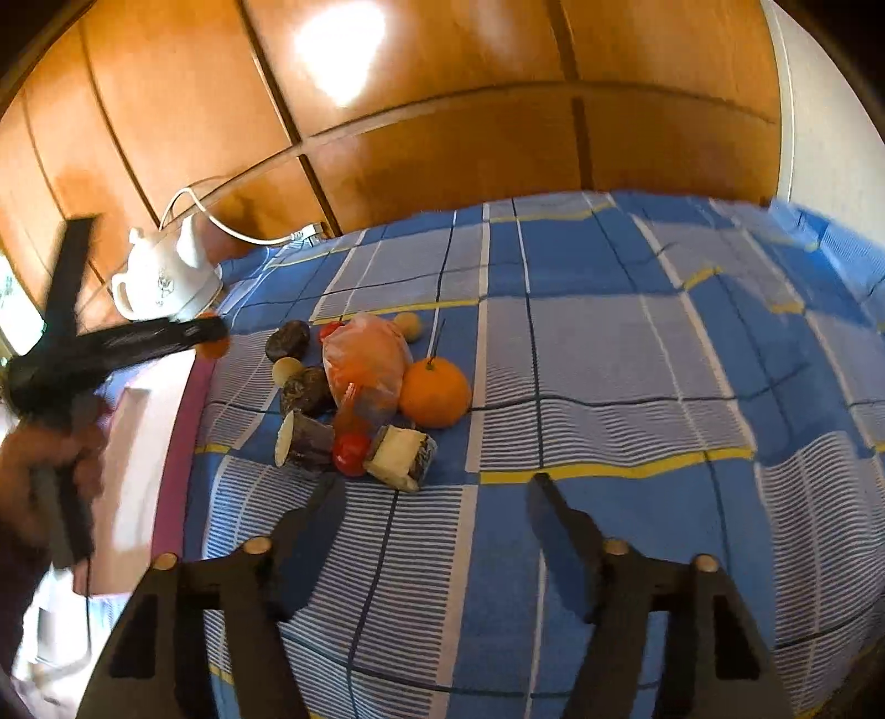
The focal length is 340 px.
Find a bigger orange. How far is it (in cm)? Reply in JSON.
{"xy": [435, 395], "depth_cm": 18.5}
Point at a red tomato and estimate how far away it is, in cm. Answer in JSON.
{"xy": [352, 448], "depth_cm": 18.4}
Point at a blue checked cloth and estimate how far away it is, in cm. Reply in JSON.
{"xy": [686, 358], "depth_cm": 18.5}
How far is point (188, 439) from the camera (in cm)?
23.5
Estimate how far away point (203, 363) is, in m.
0.29
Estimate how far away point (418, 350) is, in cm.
25.3
